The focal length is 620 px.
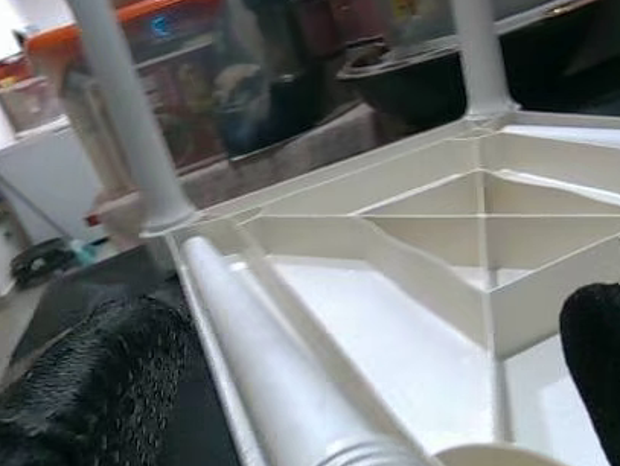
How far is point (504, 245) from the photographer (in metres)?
0.355

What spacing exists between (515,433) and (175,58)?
92.2cm

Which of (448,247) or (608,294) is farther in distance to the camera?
(448,247)

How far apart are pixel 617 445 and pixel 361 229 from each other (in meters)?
0.349

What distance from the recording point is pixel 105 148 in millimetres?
1064

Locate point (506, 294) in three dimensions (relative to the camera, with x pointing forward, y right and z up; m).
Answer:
(0.270, 0.087, -0.027)

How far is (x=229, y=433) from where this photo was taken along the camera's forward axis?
30.9 cm

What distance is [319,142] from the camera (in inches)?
42.07

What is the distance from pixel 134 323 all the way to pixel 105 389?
15 mm

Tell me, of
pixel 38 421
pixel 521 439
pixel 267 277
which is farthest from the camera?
pixel 267 277

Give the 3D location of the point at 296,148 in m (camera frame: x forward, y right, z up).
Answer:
(1.063, -0.022, 0.141)

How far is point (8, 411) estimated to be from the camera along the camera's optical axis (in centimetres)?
6.3

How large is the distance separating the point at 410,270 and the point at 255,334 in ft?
0.360

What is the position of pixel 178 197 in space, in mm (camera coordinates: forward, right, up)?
(556, -114, 31)

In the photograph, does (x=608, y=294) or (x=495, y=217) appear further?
(x=495, y=217)

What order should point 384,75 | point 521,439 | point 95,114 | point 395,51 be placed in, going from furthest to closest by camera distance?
point 95,114, point 395,51, point 384,75, point 521,439

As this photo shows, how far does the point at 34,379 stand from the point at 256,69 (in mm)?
1023

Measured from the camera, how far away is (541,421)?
0.755 ft

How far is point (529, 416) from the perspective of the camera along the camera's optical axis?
0.771ft

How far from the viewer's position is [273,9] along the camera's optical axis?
1.060 m

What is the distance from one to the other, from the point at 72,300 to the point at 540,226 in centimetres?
46.7

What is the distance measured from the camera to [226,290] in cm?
37.4

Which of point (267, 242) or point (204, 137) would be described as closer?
point (267, 242)
